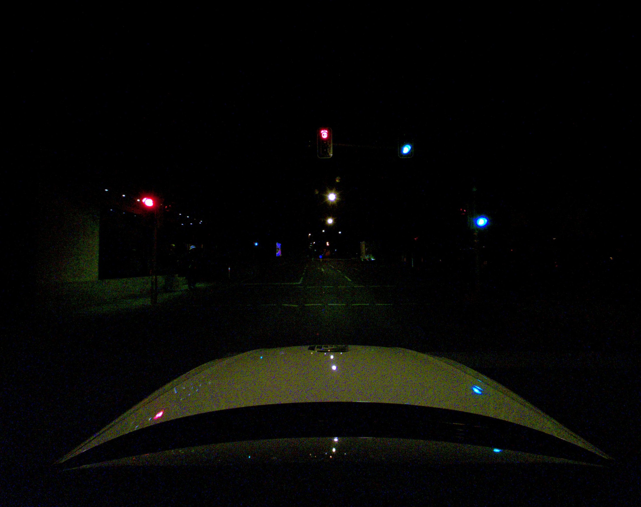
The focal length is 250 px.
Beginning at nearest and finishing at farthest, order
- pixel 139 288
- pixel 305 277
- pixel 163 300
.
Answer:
1. pixel 163 300
2. pixel 139 288
3. pixel 305 277

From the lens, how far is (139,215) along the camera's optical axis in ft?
29.6

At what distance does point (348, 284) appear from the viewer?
1195 centimetres

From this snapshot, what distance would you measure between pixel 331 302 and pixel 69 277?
701cm

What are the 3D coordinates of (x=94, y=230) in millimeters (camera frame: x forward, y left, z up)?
(7352, 6532, 652)

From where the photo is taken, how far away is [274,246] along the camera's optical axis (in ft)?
213

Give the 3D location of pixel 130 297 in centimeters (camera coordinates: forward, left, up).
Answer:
(839, 628, -146)

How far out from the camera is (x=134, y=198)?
24.8 ft

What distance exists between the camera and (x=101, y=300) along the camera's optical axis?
7.52 m

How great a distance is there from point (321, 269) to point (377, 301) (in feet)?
47.9

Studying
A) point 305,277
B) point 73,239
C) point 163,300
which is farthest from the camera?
point 305,277

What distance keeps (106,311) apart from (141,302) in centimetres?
111

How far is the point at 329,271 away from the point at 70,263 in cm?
1600

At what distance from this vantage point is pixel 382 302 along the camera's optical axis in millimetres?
7568

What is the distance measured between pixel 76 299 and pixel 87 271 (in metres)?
0.80

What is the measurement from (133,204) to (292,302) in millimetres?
6215

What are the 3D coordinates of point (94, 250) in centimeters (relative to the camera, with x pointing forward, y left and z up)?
(736, 654, 9)

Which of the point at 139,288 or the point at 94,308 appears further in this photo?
the point at 139,288

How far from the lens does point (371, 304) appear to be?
23.7 ft

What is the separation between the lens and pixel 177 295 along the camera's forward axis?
9.08m

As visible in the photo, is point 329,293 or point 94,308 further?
point 329,293

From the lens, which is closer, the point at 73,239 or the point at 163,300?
the point at 73,239

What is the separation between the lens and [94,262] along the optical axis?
7.35 m
